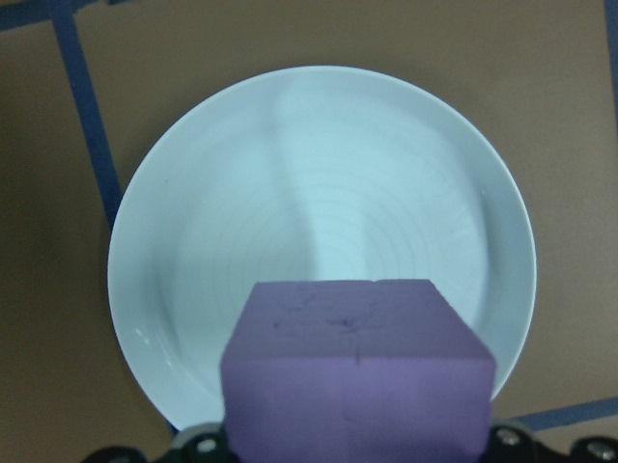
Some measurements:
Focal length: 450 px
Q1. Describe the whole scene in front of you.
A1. A round, pale plate with nothing plainly resting on it sits on a brown surface marked with strips of blue tape. A purple, block-like shape is close to the camera at the bottom of the view, covering part of the plate's near edge. Dark parts with screws show on either side of the purple shape.

Q2. From pixel 34,124, how far is the pale blue plate seen at 319,174 (mm)? Leave out the unit.
A2. 145

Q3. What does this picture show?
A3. It shows a close view from your wrist or gripper camera of a pale round plate on a brown, blue-taped surface, with a purple blocky shape in the foreground.

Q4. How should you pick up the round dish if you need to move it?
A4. Grip it gently by the rim.

